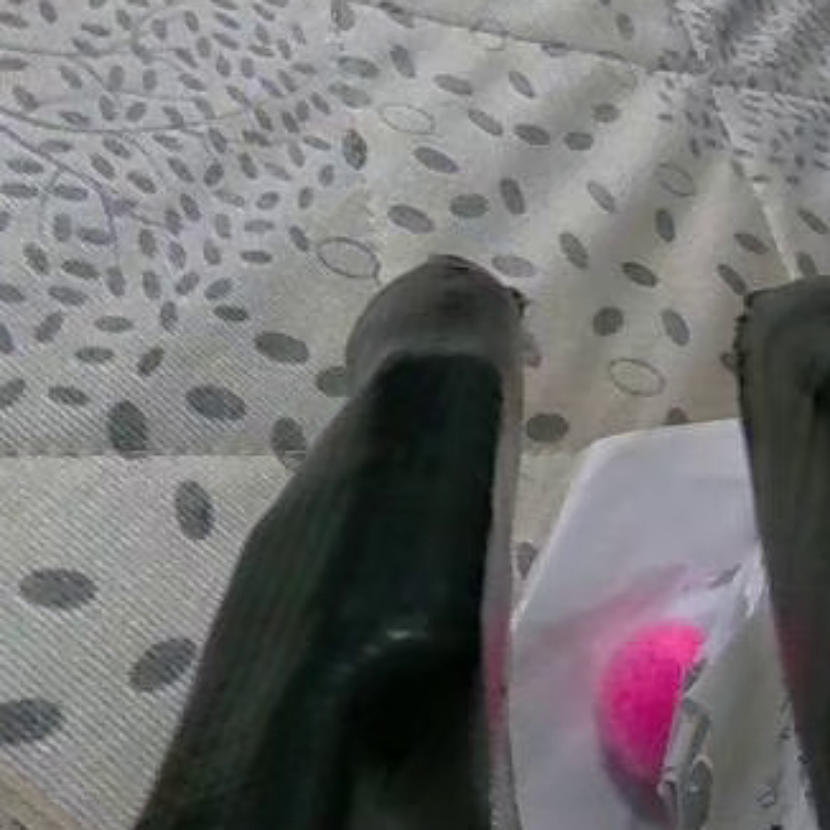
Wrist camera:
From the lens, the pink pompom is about 155mm away.
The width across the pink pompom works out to 12mm.
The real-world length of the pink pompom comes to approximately 22mm.
